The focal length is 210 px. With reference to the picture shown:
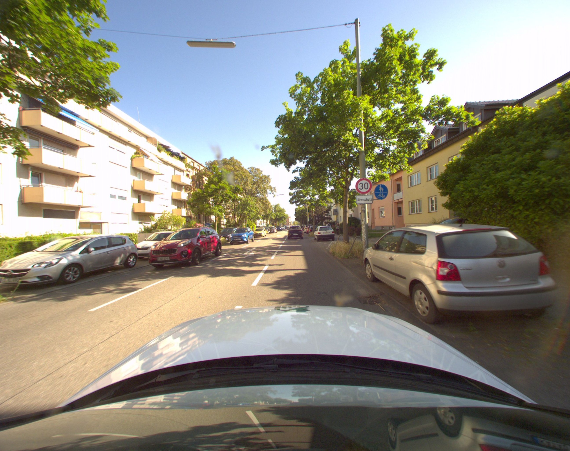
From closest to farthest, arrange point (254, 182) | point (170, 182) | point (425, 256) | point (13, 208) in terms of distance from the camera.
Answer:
point (425, 256), point (13, 208), point (170, 182), point (254, 182)

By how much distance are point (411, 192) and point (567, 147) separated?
21.3m

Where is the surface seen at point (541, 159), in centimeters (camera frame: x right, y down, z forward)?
(632, -160, 533)

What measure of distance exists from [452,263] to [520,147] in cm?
543

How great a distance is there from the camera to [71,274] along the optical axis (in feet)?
22.2

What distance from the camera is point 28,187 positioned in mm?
15256

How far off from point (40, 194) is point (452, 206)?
25304 mm

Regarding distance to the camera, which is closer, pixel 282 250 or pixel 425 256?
pixel 425 256

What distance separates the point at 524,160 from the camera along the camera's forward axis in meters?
5.91

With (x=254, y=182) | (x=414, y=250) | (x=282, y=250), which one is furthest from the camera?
(x=254, y=182)

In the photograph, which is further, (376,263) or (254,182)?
(254,182)

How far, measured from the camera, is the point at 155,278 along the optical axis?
6668mm

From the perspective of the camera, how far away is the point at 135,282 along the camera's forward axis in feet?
20.6

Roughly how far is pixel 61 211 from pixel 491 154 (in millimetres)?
27754

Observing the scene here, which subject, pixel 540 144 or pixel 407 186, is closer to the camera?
pixel 540 144

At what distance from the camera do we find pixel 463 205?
8.13m

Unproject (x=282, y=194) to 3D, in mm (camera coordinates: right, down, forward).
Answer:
(-1447, -5962, 43833)

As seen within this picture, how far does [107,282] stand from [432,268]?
8396 mm

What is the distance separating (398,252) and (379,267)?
91 centimetres

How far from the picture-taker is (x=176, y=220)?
23959 millimetres

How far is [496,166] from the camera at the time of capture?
5805mm

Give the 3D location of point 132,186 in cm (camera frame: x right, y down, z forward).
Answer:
(-1875, -447, 2560)

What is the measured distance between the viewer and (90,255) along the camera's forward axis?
24.3 ft
